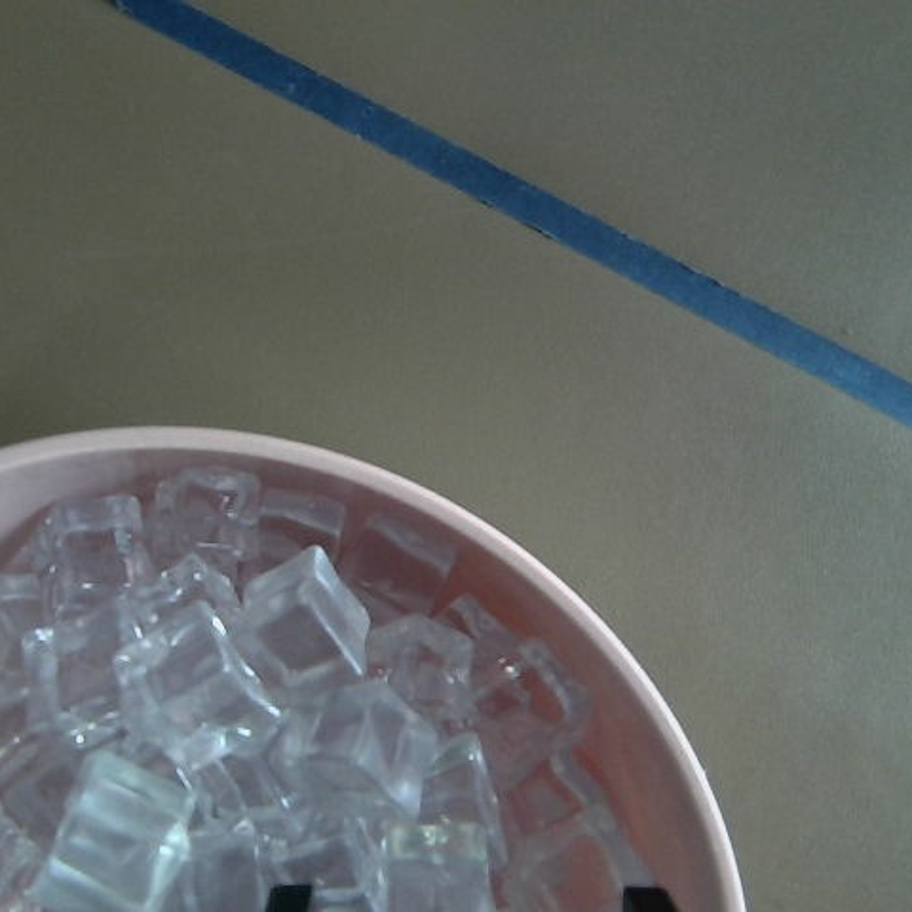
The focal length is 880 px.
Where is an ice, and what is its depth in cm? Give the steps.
Position in the image: (116, 855)
Opposite edges: (61, 823), (176, 871)
Size in pixels = sqrt((176 - 61)^2 + (871 - 823)^2) = 125 px
Real size: about 2.3 cm
Depth = focal length * real size / size in pixels = 880 * 2.3 / 125 = 16.2 cm
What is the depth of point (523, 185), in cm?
23.6
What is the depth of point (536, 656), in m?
0.20
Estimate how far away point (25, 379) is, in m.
0.25
